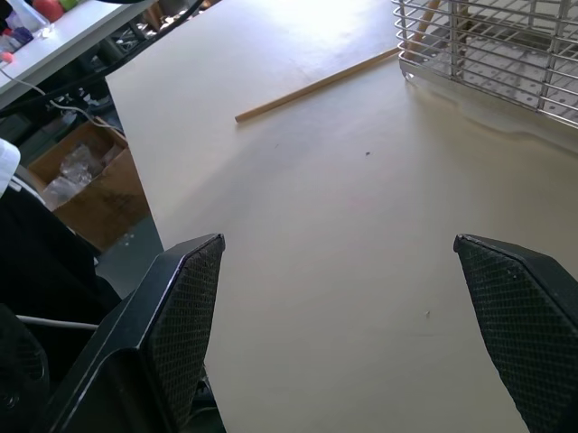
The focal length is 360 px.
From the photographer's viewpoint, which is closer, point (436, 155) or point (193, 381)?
point (193, 381)

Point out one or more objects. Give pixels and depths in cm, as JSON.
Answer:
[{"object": "cardboard box", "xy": [80, 176], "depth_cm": 122.1}]

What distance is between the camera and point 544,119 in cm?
24.5

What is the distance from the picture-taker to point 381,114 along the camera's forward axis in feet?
1.073

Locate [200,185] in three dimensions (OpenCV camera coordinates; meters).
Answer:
(-0.084, -0.031, 0.359)

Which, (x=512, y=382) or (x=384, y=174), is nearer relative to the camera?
(x=512, y=382)

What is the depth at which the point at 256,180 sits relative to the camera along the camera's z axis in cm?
33.3

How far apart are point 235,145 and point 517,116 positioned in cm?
25.4

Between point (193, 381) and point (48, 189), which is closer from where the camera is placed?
point (193, 381)

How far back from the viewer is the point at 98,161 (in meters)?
1.321

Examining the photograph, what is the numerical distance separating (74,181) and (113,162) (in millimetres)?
185

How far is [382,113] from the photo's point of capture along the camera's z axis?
0.328 m

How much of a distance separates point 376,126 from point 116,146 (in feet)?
4.219

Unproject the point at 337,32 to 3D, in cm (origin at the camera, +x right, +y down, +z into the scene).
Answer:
(6.7, -23.4, 44.9)

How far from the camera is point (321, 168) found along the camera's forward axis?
312 mm

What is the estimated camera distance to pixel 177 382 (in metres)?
0.065

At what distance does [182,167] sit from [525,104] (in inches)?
12.45

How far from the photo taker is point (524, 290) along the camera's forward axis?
2.81 inches
